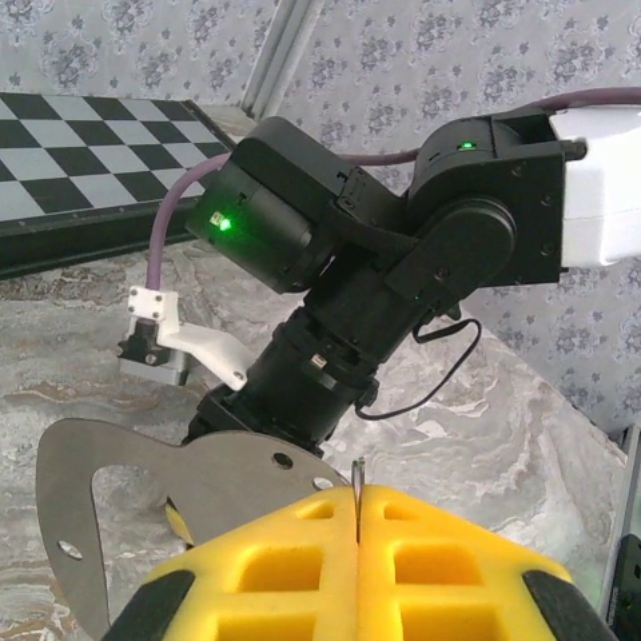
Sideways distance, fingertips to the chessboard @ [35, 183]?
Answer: 0.250 metres to the left
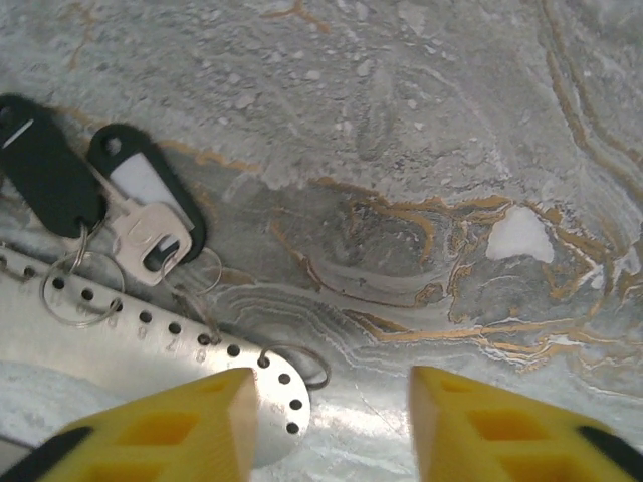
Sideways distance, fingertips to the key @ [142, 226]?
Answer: 0.061 metres to the left
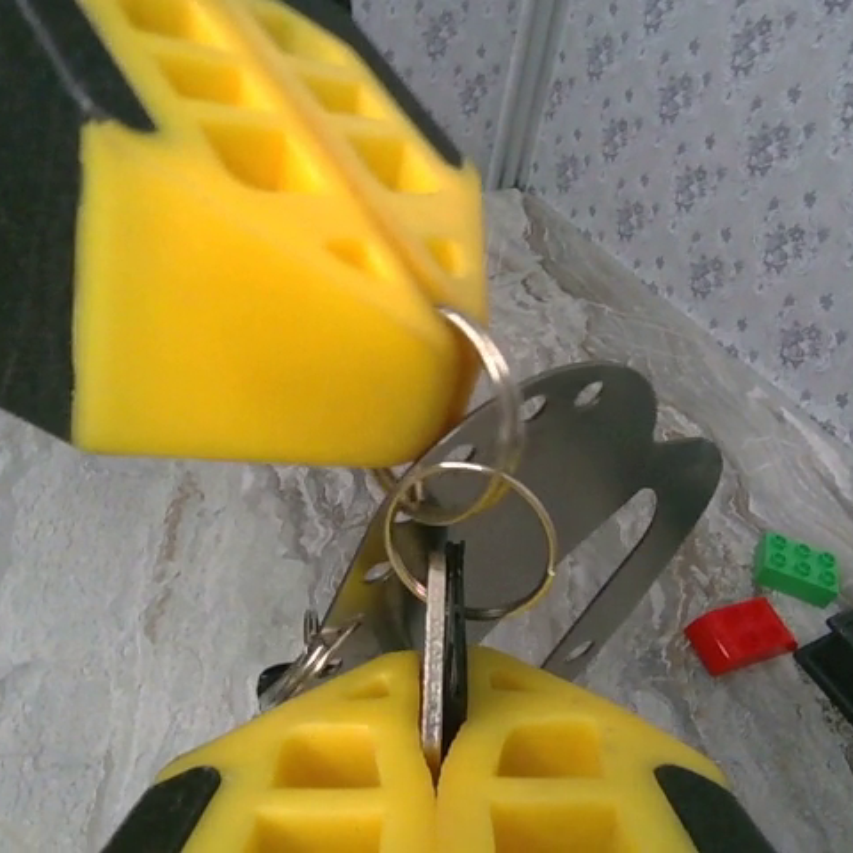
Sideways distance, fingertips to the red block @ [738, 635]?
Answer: 0.185 metres to the right
